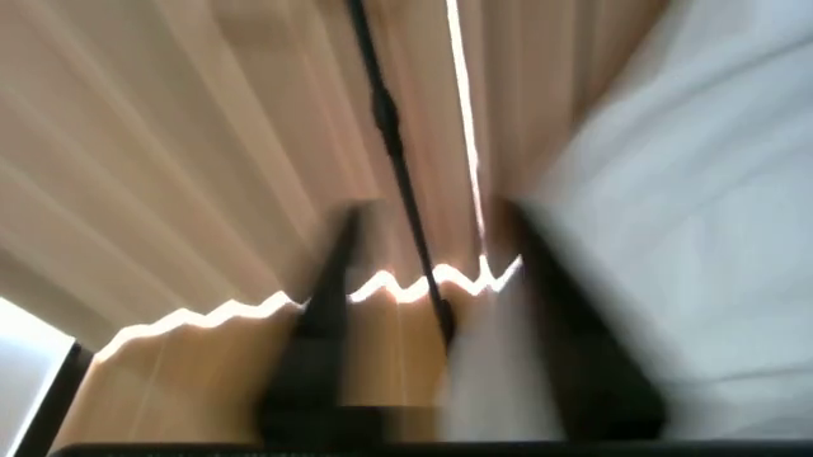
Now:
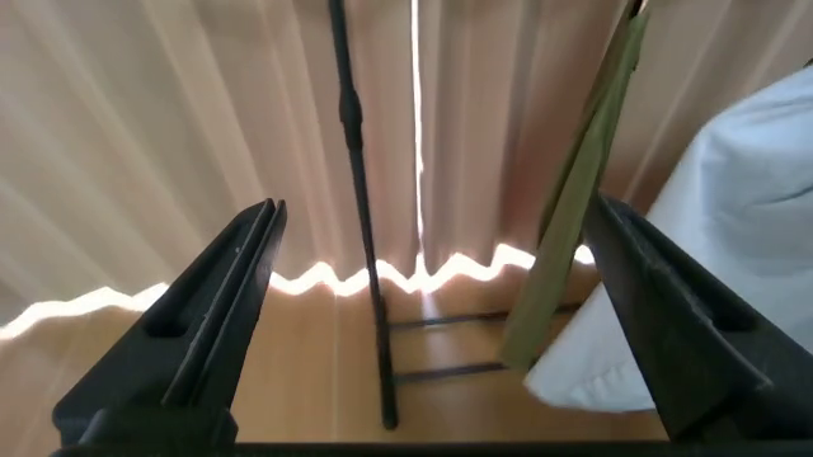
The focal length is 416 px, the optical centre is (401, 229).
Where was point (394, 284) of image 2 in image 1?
[459, 289]
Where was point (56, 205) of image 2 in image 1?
[123, 235]
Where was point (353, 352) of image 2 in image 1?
[420, 363]
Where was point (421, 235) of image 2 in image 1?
[482, 235]
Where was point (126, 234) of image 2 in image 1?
[189, 257]
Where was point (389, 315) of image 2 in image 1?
[457, 321]
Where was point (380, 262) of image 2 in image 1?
[442, 266]
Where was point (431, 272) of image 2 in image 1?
[496, 273]
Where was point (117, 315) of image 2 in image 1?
[191, 334]
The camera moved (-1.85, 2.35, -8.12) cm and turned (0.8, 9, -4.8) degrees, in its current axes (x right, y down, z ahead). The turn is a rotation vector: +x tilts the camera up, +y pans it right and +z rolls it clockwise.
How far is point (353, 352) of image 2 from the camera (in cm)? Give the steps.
Same point in image 1: (420, 363)
Lens distortion: small
Without the rotation = (420, 363) rotated by (-0.8, -9, 4.8) degrees = (343, 369)
Shift in y = 369 - 352 = 17 px
Pixels from centre = 369 - 229 = 140 px
Depth = (focal length * move down - pixels from centre * move ahead) / shift = (416 * 2.35 - 140 * (-8.12)) / 17 = (977.6 - (-1136.8)) / 17 = 2114.4 / 17 = 124.4 cm
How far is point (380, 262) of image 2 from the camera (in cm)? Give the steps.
Same point in image 1: (442, 266)
Lens distortion: small
Without the rotation = (442, 266) rotated by (-0.8, -9, 4.8) degrees = (373, 272)
Shift in y = 272 - 262 = 10 px
Pixels from centre = 272 - 229 = 43 px
Depth = (focal length * move down - pixels from centre * move ahead) / shift = (416 * 2.35 - 43 * (-8.12)) / 10 = (977.6 - (-349.16)) / 10 = 1326.76 / 10 = 132.7 cm
